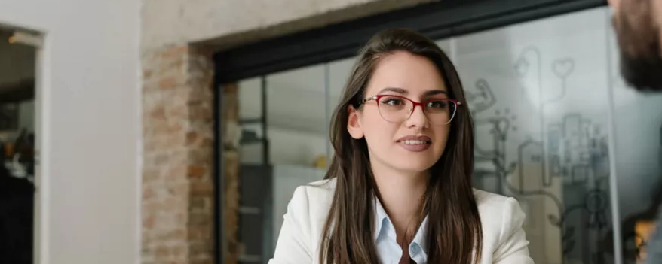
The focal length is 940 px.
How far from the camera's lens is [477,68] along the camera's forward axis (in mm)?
3827

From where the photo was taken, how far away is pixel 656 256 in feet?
1.71

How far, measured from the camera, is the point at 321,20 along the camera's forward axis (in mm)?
4271

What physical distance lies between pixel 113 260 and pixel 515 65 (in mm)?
2235

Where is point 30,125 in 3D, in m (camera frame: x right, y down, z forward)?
(-1.42, -0.03, 4.45)

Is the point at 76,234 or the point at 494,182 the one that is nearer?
the point at 494,182

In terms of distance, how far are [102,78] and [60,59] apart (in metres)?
0.26

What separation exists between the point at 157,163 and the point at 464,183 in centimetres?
300

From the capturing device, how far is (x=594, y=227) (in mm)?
3406

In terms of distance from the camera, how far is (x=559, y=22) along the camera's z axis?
3.63 m

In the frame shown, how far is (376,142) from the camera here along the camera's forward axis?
200 centimetres

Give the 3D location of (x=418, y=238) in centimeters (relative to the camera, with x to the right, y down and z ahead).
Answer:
(18, 22, 194)

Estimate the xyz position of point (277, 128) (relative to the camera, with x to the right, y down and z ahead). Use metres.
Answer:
(-0.26, -0.01, 4.54)

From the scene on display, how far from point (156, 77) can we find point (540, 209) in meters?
2.19

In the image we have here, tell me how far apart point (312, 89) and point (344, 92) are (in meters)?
2.29

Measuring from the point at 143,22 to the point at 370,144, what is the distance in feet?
10.3

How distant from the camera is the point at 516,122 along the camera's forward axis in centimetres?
365

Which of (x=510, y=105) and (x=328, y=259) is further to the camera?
(x=510, y=105)

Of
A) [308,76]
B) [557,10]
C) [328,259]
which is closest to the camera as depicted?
[328,259]

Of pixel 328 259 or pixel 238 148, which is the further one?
pixel 238 148

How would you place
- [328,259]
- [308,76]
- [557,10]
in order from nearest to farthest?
[328,259] → [557,10] → [308,76]

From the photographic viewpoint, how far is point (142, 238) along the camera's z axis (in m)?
4.80

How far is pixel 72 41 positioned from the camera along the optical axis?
181 inches
